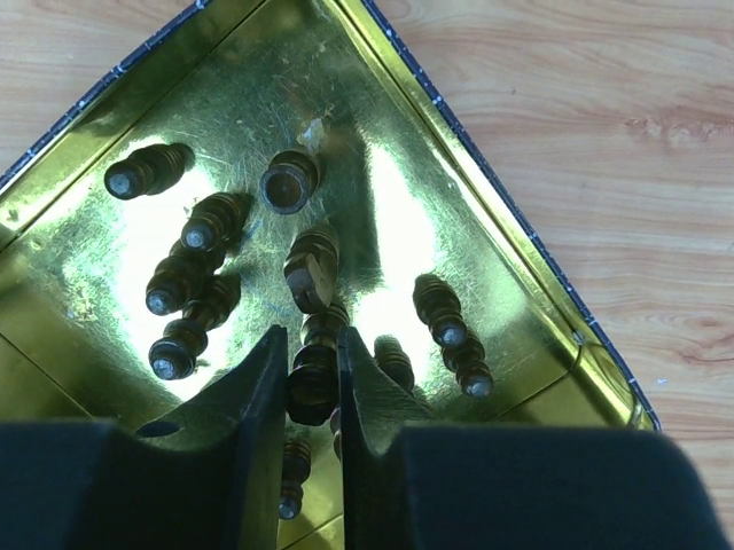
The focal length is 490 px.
### Find the depth of the point at (476, 96). Use cm.
16.2 centimeters.

### How far into the scene is the point at (129, 99), counting from the camera (cm)?
15.2 centimeters.

### Please report the distance between the lens and the point at (217, 375). Use cm.
19.0 centimeters.

### How far does the point at (413, 336) lie from the point of view of this shot (cm)?
18.9 centimeters.

### Compute the depth of the point at (5, 236) in camera coordinates. Use cm.
16.6 centimeters.

